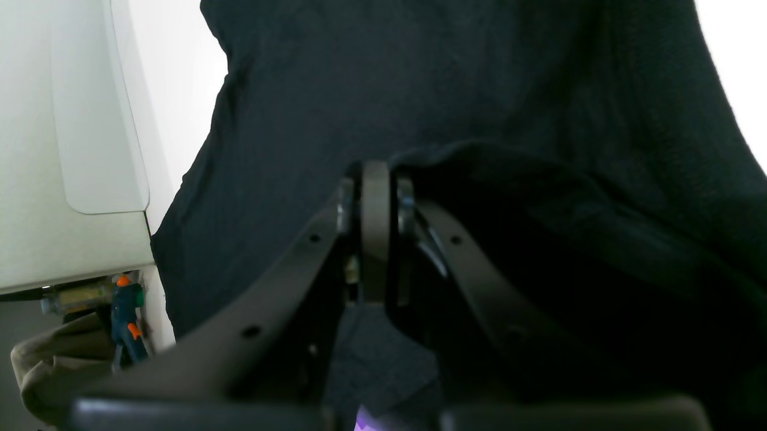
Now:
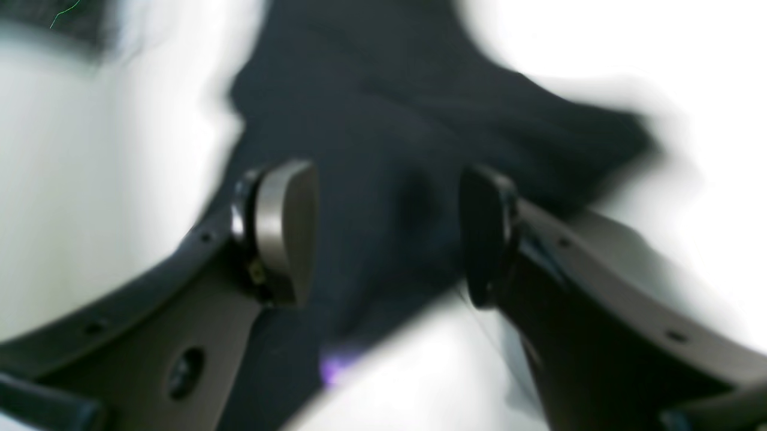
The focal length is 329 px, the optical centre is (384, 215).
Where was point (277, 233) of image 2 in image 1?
moved
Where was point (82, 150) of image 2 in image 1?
[47, 49]
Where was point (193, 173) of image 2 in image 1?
[182, 105]
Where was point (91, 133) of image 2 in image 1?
[56, 26]
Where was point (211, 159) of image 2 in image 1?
[203, 96]
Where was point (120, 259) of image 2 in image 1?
[108, 187]
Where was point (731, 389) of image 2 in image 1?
on the gripper
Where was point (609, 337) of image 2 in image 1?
on the gripper
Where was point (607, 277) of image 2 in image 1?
on the gripper
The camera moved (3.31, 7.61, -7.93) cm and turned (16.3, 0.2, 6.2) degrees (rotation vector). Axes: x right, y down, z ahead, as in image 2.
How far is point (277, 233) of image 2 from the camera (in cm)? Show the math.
Same point in image 1: it moved, so can't triangulate
Depth by eye: about 8.0 cm
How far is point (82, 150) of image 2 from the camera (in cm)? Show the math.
Same point in image 1: (47, 49)
Lens distortion: too large to triangulate
Depth by eye: about 64.6 cm
